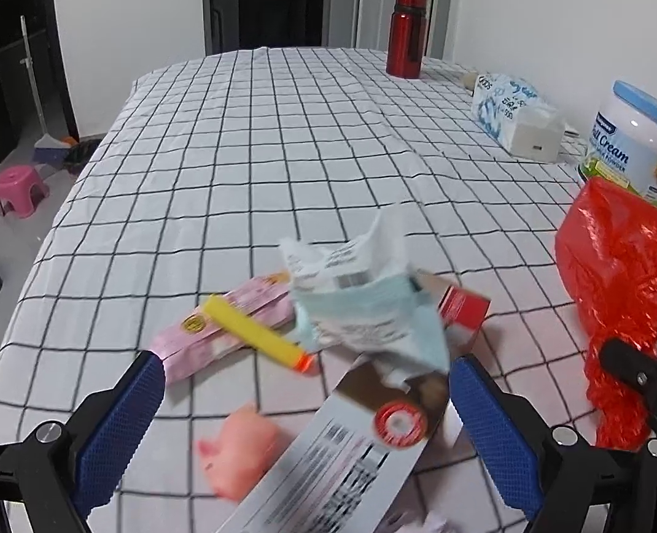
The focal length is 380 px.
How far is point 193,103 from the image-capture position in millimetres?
529

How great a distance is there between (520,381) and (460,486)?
0.08 m

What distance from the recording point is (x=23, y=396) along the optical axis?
0.574ft

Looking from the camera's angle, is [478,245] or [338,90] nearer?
[478,245]

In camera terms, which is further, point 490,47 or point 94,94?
point 94,94

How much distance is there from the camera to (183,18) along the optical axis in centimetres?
163.0

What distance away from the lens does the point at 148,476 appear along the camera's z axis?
16.0cm

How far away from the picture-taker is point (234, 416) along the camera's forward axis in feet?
0.55

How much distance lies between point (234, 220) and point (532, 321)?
10.15 inches

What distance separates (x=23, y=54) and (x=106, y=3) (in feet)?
4.29

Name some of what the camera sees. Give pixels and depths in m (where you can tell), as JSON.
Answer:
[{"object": "yellow marker", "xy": [256, 327], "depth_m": 0.213}, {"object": "pink packet", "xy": [216, 339], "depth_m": 0.213}, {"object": "red flask", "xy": [408, 32], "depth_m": 0.636}, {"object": "milk powder jar", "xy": [640, 143]}, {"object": "pink stool", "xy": [19, 189], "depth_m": 1.376}, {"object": "tissue pack", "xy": [511, 112], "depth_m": 0.436}]

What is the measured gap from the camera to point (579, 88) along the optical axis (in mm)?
580

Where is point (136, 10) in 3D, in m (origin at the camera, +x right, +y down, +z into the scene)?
(-1.039, -1.402, 1.518)

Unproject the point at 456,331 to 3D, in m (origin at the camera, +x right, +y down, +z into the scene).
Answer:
(0.073, 0.037, 0.203)

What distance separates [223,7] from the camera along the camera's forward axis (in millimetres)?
2557

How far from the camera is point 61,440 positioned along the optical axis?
0.06 m

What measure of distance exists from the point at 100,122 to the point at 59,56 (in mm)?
533

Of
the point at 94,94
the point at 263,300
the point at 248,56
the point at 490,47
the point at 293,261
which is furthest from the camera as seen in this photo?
the point at 94,94
